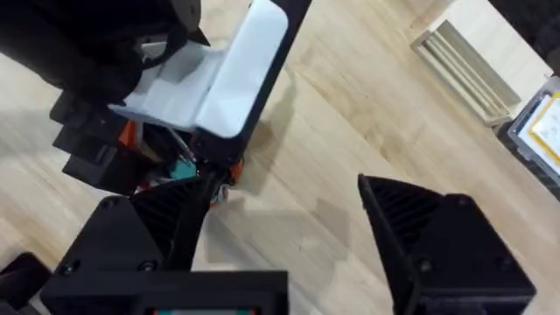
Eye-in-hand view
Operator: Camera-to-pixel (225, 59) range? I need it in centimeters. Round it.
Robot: Depth: 17 centimetres.
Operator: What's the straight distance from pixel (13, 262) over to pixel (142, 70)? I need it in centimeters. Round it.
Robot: Roughly 34 centimetres in a straight line.
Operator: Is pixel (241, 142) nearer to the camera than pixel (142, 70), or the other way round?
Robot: Pixel (241, 142).
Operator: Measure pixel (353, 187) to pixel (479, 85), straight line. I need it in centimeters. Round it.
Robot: About 25 centimetres, straight-line.
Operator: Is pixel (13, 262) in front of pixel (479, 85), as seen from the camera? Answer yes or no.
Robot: yes
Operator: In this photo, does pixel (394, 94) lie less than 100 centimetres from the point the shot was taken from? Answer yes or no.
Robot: yes
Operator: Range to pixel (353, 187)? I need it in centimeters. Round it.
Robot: Its depth is about 47 centimetres.
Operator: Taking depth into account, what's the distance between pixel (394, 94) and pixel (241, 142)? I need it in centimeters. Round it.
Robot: Estimated: 39 centimetres.
